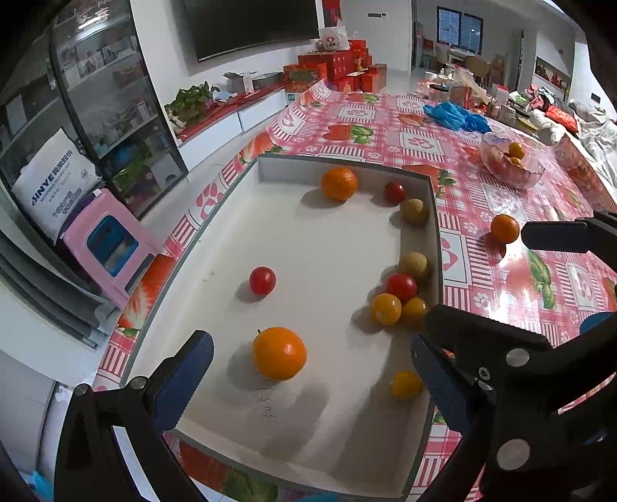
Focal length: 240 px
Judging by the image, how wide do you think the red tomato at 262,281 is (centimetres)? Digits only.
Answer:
2.1
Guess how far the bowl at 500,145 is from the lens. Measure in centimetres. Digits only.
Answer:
29.1
